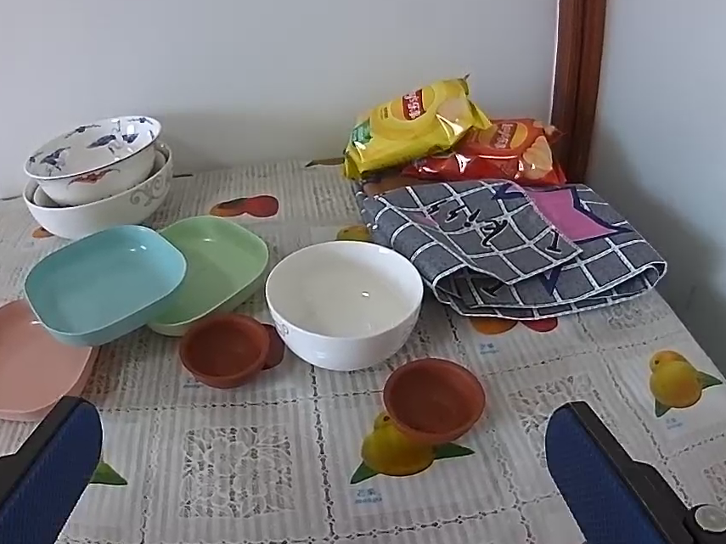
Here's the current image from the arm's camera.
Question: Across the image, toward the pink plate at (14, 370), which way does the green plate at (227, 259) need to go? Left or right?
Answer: Left.

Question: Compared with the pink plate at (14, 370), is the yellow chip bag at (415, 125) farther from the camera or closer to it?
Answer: Farther.

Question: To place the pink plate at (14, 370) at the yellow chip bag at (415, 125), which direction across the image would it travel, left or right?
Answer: Right.

